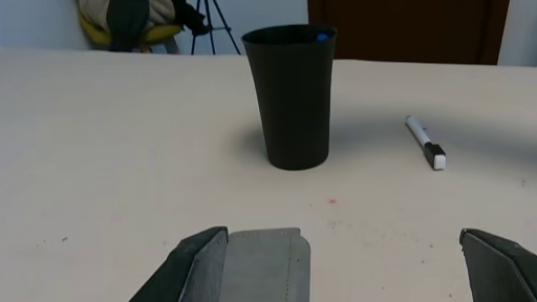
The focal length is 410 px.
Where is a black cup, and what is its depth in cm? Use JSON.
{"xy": [290, 99], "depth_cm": 33.7}
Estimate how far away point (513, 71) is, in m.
0.58
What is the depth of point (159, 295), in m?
0.09
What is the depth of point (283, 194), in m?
0.35
